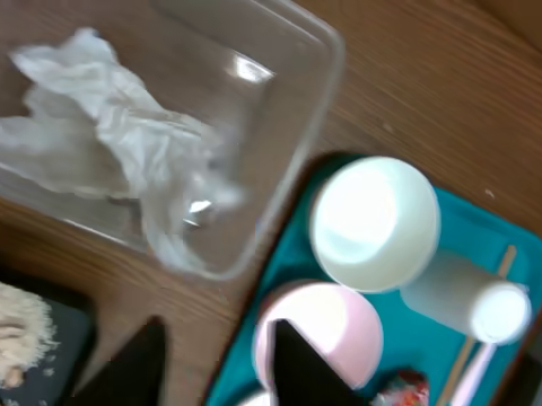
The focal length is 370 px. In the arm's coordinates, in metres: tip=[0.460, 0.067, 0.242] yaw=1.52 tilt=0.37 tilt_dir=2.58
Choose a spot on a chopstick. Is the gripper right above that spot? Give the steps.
Chopstick: at (510, 252)
Going straight down, the gripper lands at: (169, 203)
Gap right in the image ≈ 0.368 m
Gap up in the image ≈ -0.055 m
Image right, in the arm's axes = (cos(yaw), sin(yaw)) = (cos(1.52), sin(1.52)) = (0.051, 0.999)
Image up, in the arm's axes = (-sin(yaw), cos(yaw)) = (-0.999, 0.051)
Move = gap right × image right + gap up × image up = 0.368 × (0.051, 0.999) + (-0.055) × (-0.999, 0.051) = (0.074, 0.365) m
Goal = tip + move = (0.460, 0.067) + (0.074, 0.365) = (0.534, 0.432) m
Length of the move = √(0.074² + 0.365²) = 0.372 m
Lined up (within 0.02 m)? 0.372 ≥ 0.02, so no
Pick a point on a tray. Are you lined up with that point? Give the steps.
Tray: at (424, 344)
Going straight down, the gripper lands at: (169, 203)
Gap right in the image ≈ 0.276 m
Gap up in the image ≈ -0.159 m
Image right, in the arm's axes = (cos(yaw), sin(yaw)) = (cos(1.52), sin(1.52)) = (0.051, 0.999)
Image up, in the arm's axes = (-sin(yaw), cos(yaw)) = (-0.999, 0.051)
Move = gap right × image right + gap up × image up = 0.276 × (0.051, 0.999) + (-0.159) × (-0.999, 0.051) = (0.173, 0.268) m
Goal = tip + move = (0.460, 0.067) + (0.173, 0.268) = (0.633, 0.335) m
Length of the move = √(0.173² + 0.268²) = 0.319 m
Lined up (within 0.02 m)? 0.319 ≥ 0.02, so no
